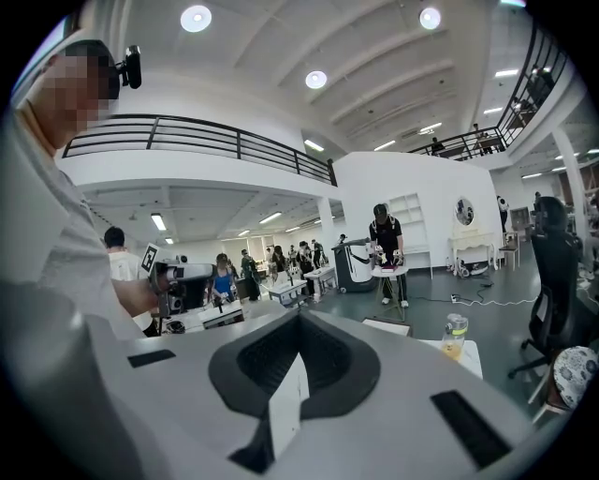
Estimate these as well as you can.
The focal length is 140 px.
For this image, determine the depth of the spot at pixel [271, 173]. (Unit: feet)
8.1
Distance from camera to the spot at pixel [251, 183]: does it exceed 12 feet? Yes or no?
no
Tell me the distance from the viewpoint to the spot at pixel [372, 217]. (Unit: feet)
11.2
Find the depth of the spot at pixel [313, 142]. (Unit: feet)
15.2
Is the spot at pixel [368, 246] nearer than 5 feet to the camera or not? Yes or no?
no
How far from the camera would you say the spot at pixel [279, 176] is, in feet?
8.5
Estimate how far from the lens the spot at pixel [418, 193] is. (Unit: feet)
8.3
